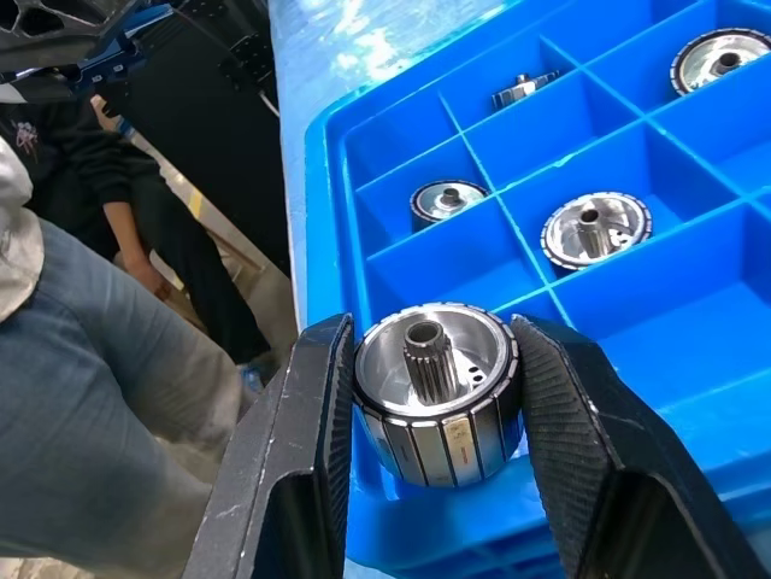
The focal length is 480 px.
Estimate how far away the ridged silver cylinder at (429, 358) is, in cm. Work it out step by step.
Physical span ~ 1.6 cm
Edges: (422, 320), (438, 403)
Span in the image = sqrt((438 - 422)**2 + (403 - 320)**2) = 85 px
Depth = focal length * physical span / span in the image = 480 * 1.6 / 85 = 9.0 cm
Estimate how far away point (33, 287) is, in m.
0.468
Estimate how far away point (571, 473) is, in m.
0.069
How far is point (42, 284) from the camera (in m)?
0.483
